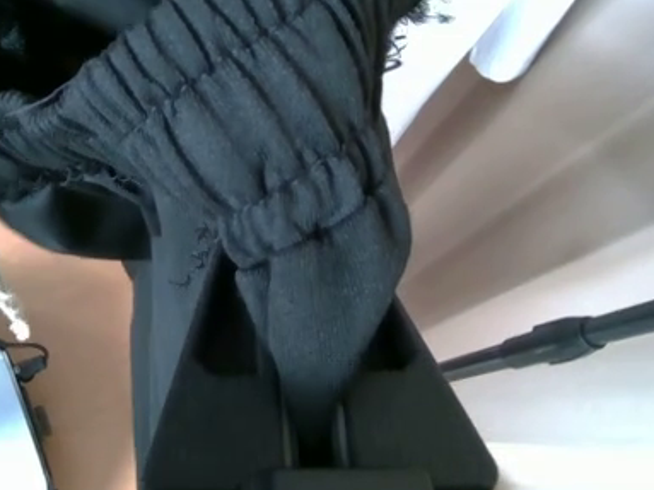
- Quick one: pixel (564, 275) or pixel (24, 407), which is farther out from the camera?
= pixel (24, 407)
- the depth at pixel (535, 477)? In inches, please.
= 37.1
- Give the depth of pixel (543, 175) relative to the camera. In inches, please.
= 29.0
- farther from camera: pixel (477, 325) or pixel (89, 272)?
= pixel (89, 272)
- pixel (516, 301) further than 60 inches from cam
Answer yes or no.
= No.
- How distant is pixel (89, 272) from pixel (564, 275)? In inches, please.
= 35.9
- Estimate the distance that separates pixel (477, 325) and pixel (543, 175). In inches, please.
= 10.3
